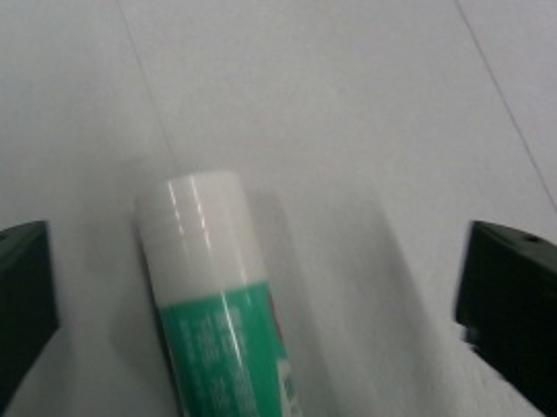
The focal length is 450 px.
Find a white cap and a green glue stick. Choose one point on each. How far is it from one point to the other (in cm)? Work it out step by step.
White cap: pixel (190, 211), depth ≈ 9.9 cm
Green glue stick: pixel (227, 354), depth ≈ 9.2 cm
Gap in the image plane ≈ 3.0 cm
Depth gap = 9.9 − 9.2 = 0.7 cm
Straight-line distance = √(gap in the image plane² + depth gap²) = √(3.0² + 0.7²) = 3.1 cm
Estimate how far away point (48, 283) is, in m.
0.089
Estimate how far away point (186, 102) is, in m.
0.123
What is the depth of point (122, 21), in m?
0.126
